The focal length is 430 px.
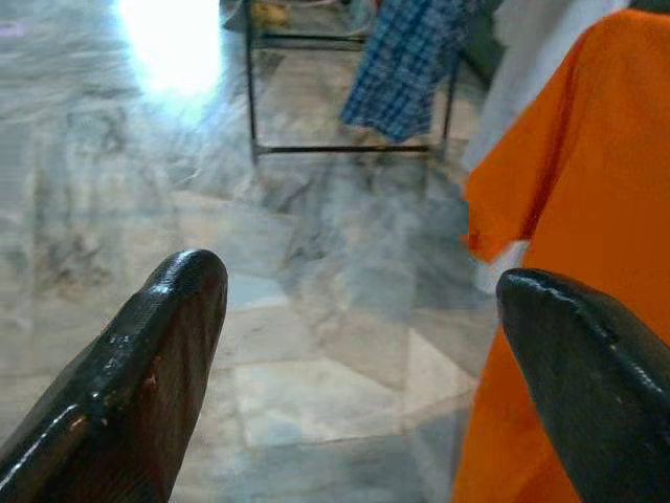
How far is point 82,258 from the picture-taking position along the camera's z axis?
0.881 metres

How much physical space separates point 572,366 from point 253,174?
110.2 cm

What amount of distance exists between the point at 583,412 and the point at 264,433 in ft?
2.305

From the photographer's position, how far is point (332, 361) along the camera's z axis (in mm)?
794

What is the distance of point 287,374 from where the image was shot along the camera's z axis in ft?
2.515

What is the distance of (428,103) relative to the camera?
2.992ft

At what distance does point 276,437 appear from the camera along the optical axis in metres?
0.691

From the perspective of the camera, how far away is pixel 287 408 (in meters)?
0.727

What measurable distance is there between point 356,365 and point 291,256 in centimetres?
28.7

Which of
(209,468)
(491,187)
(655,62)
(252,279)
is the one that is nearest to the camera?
(655,62)

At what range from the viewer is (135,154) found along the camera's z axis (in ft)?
3.679

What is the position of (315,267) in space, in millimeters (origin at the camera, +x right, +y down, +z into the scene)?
(-50, 37, 927)

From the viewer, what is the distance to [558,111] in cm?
28.8

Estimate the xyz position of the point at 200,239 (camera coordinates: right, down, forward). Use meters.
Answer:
(-0.309, -0.025, 0.946)

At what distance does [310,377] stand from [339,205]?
462mm

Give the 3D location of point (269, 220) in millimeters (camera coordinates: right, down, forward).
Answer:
(-164, -72, 1010)

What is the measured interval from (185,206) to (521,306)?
1011 mm

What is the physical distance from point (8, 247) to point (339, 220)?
71.7 centimetres

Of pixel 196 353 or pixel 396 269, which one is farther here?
pixel 396 269

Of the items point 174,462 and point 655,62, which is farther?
point 655,62

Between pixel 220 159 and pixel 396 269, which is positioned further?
pixel 220 159

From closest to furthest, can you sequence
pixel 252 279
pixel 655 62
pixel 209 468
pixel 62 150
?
pixel 655 62, pixel 209 468, pixel 252 279, pixel 62 150

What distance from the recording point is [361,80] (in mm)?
911
